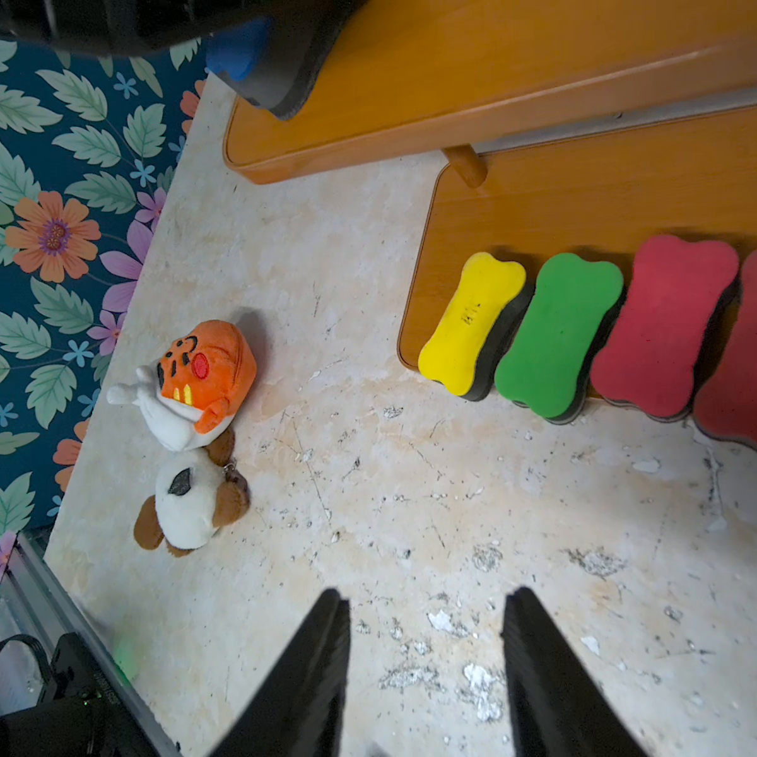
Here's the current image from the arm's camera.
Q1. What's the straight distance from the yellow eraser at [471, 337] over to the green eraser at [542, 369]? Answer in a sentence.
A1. The distance from the yellow eraser at [471, 337] to the green eraser at [542, 369] is 4.0 cm.

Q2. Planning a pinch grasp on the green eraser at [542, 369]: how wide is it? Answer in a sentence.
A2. The green eraser at [542, 369] measures 3.5 cm across.

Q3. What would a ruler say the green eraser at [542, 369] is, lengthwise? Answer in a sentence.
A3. The span of the green eraser at [542, 369] along its longest direction is 6.9 cm.

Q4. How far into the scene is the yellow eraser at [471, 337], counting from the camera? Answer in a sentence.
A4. From the viewpoint of this photo, the yellow eraser at [471, 337] is 21.6 cm away.

